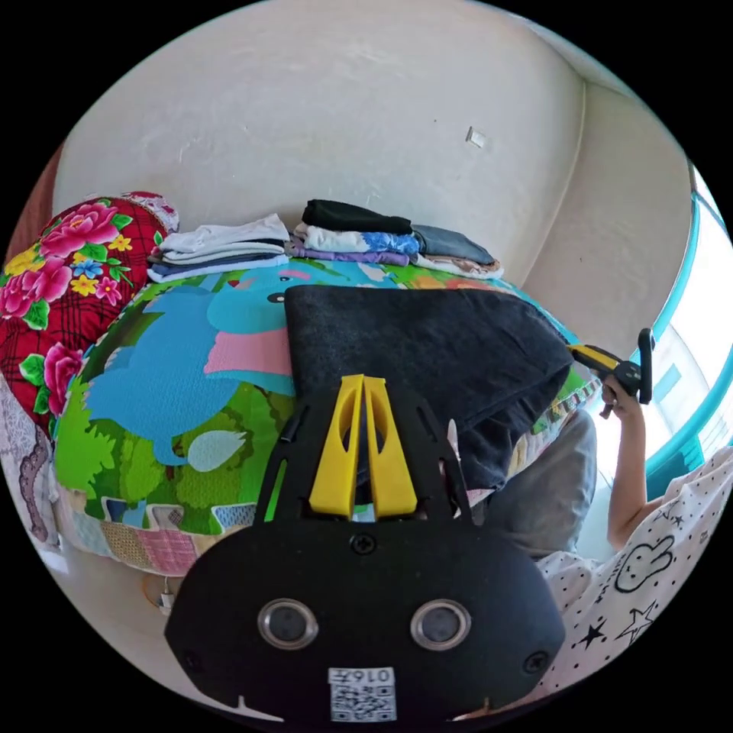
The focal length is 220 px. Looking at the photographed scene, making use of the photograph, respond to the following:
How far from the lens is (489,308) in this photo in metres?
0.49

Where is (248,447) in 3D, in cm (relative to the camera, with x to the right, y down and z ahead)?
(-14.5, 9.0, 22.7)

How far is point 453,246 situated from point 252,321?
0.92 meters

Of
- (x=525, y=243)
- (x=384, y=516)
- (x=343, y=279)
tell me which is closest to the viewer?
(x=384, y=516)

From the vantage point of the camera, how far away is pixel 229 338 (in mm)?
342

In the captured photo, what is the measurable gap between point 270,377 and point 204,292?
15.09 inches

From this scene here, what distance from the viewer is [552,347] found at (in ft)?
1.34

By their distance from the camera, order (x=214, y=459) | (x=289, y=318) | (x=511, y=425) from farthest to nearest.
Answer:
(x=289, y=318) → (x=511, y=425) → (x=214, y=459)

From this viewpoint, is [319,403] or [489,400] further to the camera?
[489,400]

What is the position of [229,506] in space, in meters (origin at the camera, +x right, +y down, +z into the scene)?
(-0.155, 0.149, 0.181)

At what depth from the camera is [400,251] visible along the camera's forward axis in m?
0.74

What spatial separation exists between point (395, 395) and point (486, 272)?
1117 mm

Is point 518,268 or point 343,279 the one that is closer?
point 343,279

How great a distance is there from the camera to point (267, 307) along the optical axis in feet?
1.42

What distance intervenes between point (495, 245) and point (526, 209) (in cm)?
44.3

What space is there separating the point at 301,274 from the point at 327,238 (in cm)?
18.7

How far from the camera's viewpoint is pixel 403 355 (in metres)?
0.34

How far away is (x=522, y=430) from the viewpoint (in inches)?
10.71

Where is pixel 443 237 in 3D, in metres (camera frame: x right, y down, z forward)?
(0.377, -0.673, 0.912)

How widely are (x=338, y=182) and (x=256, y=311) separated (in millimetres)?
888

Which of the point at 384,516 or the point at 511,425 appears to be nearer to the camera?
the point at 384,516

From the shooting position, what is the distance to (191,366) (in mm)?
281

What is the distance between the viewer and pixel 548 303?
1.52 metres
